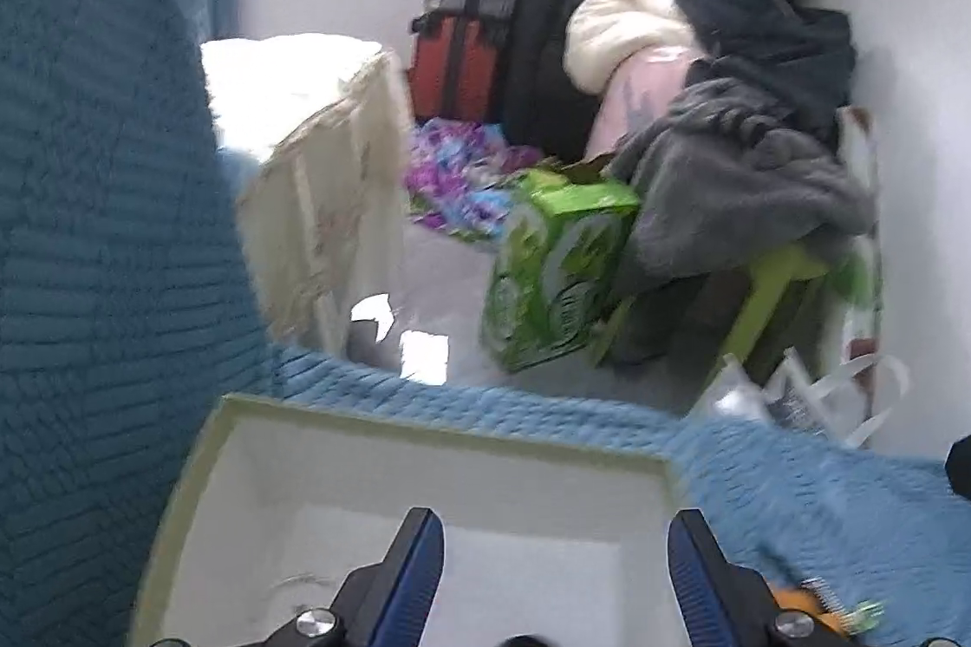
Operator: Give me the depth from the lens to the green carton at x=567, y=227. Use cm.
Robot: 79.1cm
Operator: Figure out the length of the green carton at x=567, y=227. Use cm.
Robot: 38.4cm
